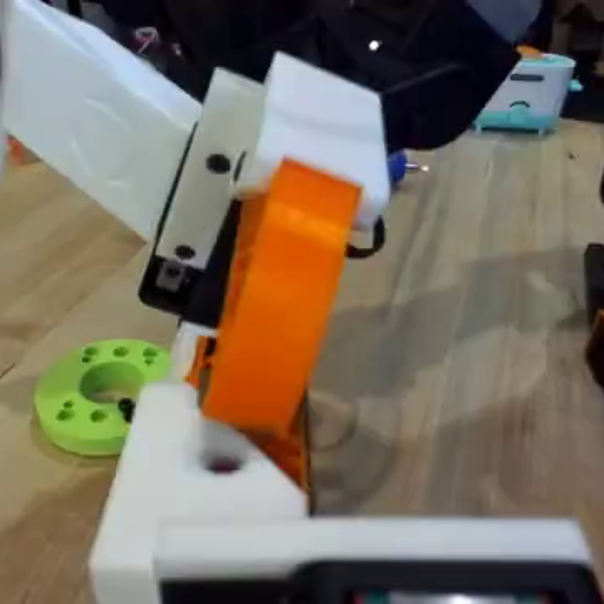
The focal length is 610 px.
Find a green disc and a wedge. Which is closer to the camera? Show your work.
Green disc: pixel (101, 395), depth ≈ 39.3 cm
Wedge: pixel (279, 302), depth ≈ 11.8 cm
Depths: 11.8 < 39.3
Closer: wedge
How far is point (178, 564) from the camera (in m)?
0.107
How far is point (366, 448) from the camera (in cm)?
37.0
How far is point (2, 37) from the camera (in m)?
0.231
